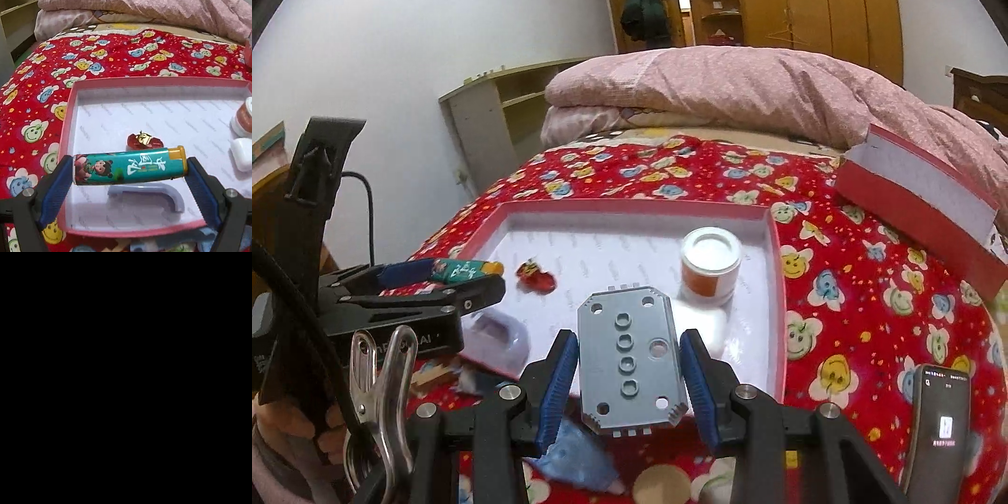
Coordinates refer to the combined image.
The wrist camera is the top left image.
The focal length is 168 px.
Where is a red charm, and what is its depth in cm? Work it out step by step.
Pixel: (144, 141)
Endpoints: (127, 140), (161, 140)
Span in pixels = 161 - 127 = 34 px
True span ≈ 3.8 cm
Distance from the camera = focal length × true span / span in pixels = 168 × 3.8 / 34 = 18.8 cm
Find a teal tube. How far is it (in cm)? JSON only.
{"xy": [129, 169], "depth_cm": 10.7}
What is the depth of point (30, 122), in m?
0.20
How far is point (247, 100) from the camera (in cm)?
17.5
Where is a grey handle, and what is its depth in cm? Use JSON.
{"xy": [159, 188], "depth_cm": 14.0}
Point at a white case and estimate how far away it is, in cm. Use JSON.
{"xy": [247, 155], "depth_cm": 15.6}
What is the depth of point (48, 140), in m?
0.18
